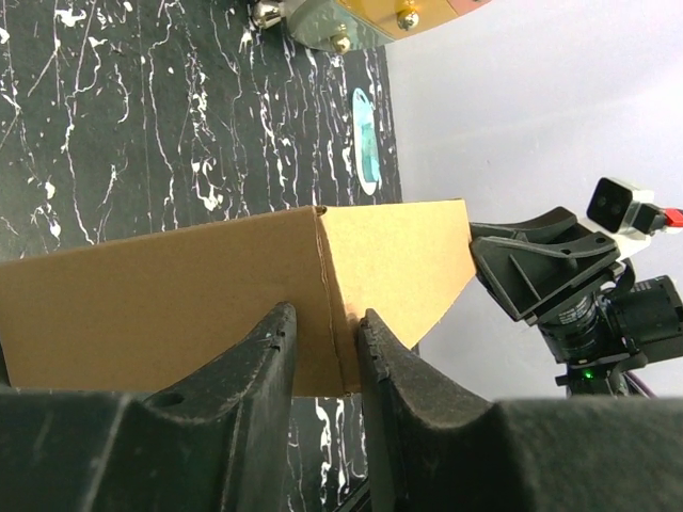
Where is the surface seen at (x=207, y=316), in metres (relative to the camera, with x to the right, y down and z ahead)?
(-0.047, 0.021, 0.161)

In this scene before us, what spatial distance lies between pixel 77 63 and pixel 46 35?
0.021 metres

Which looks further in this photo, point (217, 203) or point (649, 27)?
point (649, 27)

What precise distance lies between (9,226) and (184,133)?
0.155 m

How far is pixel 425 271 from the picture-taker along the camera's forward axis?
237mm

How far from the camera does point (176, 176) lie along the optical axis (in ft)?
1.109

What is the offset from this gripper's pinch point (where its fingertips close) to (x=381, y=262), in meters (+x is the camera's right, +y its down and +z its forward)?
(0.022, -0.016, 0.031)

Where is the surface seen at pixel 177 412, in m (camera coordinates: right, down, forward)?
(-0.024, 0.023, 0.067)

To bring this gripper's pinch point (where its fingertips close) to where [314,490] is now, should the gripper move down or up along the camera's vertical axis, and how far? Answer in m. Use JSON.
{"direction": "down", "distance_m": 0.216}

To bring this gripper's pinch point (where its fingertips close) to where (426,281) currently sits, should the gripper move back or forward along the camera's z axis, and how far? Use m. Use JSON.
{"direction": "forward", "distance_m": 0.084}

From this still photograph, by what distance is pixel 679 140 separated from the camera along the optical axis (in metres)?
0.716

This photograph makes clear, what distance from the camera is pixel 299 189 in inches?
19.88

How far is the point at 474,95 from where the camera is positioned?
84.4cm

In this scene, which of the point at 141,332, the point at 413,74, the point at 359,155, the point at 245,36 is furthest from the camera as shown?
the point at 413,74

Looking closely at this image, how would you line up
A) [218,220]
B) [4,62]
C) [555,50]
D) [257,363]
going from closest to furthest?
[257,363] → [4,62] → [218,220] → [555,50]

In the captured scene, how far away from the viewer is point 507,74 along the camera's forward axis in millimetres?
822

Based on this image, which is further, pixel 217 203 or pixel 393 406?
pixel 217 203

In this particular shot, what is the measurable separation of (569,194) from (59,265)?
2.553ft

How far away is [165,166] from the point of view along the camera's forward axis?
0.330 meters

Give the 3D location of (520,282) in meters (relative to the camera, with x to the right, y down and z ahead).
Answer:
(0.147, 0.022, 0.384)

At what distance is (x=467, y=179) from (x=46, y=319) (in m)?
0.760

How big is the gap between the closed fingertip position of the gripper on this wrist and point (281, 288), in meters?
0.016

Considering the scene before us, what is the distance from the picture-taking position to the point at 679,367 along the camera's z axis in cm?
70.9

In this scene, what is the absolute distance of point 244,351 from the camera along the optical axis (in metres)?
0.102

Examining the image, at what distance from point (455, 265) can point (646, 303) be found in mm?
221

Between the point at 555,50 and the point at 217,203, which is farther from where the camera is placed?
the point at 555,50

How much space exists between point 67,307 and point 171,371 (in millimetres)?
57
